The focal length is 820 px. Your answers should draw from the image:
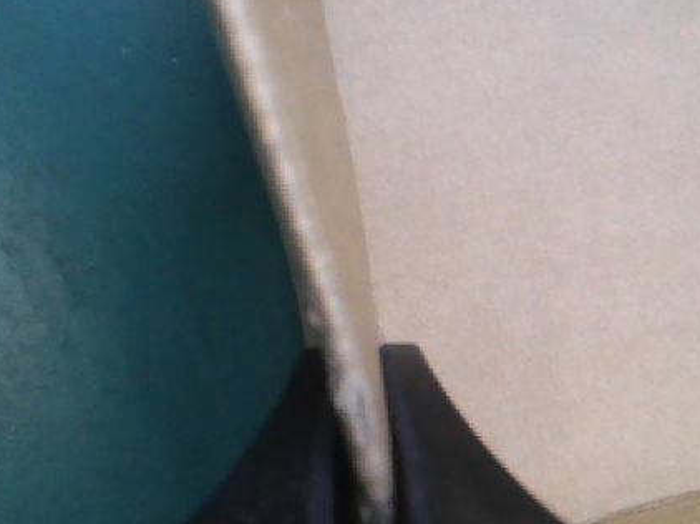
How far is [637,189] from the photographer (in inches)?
7.23

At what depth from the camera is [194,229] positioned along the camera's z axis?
0.179m

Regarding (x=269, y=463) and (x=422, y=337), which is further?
(x=422, y=337)

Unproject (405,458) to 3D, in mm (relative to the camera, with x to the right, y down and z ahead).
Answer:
(6, 20, 88)

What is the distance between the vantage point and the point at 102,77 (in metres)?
0.167

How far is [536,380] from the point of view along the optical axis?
0.193 m

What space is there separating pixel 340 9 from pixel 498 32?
1.34 inches

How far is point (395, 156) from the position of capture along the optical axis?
0.579 feet

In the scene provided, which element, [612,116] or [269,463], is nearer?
[269,463]

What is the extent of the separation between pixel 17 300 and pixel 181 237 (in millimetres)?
38

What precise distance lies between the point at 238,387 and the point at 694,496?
112 millimetres

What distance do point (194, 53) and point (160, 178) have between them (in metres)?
0.028

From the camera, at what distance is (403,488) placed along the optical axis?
8.5 centimetres

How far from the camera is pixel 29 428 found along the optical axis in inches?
7.46

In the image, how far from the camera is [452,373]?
191mm

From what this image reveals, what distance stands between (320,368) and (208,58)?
8.5cm

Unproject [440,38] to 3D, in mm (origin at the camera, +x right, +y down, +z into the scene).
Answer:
(19, -47, 171)

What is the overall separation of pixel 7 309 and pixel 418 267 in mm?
90

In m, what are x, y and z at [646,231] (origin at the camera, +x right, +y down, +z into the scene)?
(0.067, -0.007, 0.187)

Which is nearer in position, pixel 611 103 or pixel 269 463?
pixel 269 463

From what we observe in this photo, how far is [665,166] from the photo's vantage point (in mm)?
183
